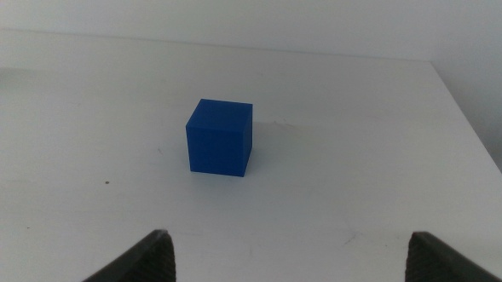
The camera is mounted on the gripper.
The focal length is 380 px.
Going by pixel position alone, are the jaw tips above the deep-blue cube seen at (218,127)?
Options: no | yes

no

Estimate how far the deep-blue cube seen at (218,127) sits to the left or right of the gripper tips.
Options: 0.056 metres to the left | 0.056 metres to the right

0.056 metres to the left

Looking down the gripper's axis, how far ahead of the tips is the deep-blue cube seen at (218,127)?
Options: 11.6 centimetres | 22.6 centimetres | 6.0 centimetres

22.6 centimetres

